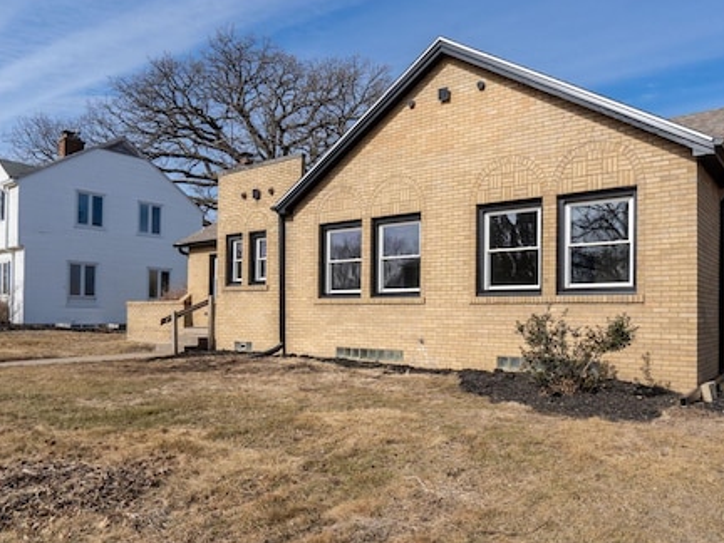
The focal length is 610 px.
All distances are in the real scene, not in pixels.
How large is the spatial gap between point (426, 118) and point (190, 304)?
446 inches

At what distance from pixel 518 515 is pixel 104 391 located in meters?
7.65

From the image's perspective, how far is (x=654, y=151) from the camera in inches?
352

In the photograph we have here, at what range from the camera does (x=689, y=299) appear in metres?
8.43

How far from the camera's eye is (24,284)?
93.8ft

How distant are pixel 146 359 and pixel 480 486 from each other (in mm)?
11813

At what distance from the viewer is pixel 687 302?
845 centimetres

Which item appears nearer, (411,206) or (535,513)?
(535,513)

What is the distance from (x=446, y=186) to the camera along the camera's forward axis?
452 inches

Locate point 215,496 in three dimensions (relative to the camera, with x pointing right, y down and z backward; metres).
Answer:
(-1.11, 1.72, -4.81)

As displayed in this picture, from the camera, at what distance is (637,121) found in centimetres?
893

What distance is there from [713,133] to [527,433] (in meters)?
8.91

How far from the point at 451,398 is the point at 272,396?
105 inches

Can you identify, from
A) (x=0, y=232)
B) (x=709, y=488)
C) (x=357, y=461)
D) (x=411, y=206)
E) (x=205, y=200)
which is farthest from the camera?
(x=205, y=200)

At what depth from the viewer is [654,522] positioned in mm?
4097

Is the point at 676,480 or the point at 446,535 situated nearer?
the point at 446,535

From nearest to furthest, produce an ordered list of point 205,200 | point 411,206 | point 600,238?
point 600,238 < point 411,206 < point 205,200

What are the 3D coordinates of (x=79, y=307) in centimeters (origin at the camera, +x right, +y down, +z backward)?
(-1322, 170, -3048)

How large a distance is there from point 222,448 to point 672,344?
21.1 ft

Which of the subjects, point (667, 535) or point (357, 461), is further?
point (357, 461)

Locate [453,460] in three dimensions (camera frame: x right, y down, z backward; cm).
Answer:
(86, 176, -563)

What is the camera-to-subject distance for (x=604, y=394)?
844 centimetres

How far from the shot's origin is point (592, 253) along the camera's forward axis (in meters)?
9.66
